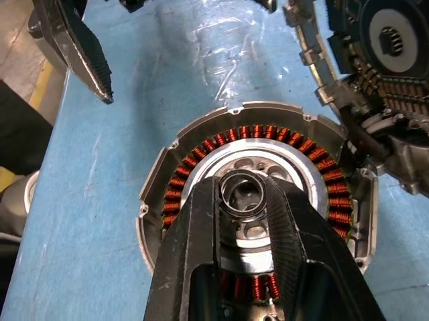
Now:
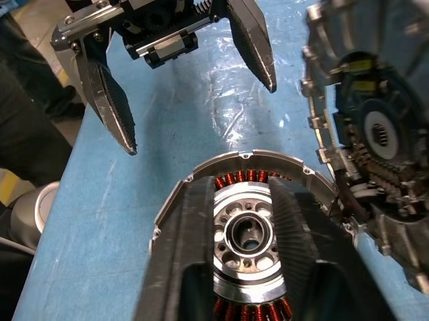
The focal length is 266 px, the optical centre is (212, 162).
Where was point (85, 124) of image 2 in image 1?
[64, 100]
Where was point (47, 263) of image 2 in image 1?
[34, 249]
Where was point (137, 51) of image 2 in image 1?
out of view
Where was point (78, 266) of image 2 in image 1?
[68, 249]
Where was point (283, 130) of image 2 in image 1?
[282, 82]
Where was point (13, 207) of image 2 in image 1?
[2, 199]
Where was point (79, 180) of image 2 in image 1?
[62, 158]
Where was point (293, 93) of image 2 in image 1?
[290, 42]
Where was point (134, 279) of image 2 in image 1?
[130, 257]
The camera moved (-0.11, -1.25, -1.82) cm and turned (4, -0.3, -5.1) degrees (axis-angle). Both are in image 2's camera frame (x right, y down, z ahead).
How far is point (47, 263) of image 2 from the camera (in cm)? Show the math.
In image 1: (34, 249)
Lens distortion: small
Corrected for the turn = (34, 249) rotated by (-4, 0.3, 5.1) degrees = (24, 253)
Parallax in x = 24 − 47 = -23 px
Pixels from centre = 24 − 212 = -188 px
Depth = (focal length × move right − pixels from centre × move ahead) / parallax = (266 × (-0.11) − (-188) × (-1.82)) / (-23) = (-29.26 − 342.16) / (-23) = -371.42 / (-23) = 16.1 cm
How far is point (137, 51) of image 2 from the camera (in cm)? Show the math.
In image 1: out of view, so can't triangulate
Depth by eye ≈ 16.1 cm
